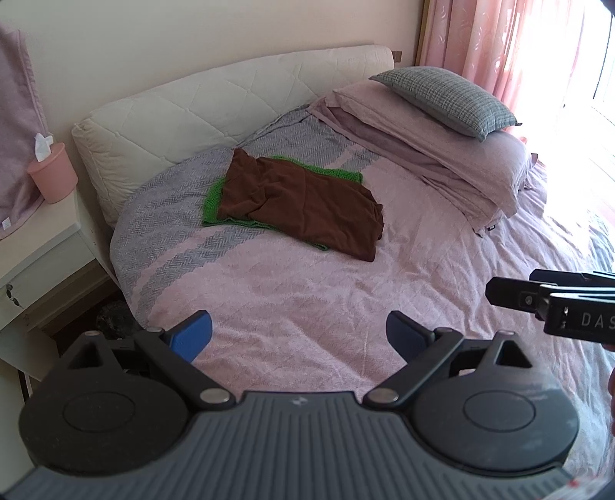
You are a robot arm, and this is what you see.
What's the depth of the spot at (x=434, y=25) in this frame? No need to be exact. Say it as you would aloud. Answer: one hundred twenty-seven centimetres
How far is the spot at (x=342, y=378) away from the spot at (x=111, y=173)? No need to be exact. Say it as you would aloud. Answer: seventy-nine centimetres
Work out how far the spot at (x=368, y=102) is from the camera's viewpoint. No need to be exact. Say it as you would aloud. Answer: eighty-three centimetres
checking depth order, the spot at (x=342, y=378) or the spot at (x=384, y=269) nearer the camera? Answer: the spot at (x=342, y=378)
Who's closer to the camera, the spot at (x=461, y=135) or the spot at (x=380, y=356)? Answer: the spot at (x=380, y=356)
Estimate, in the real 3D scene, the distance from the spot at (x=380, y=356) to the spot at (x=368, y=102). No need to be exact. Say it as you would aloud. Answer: seventy-six centimetres
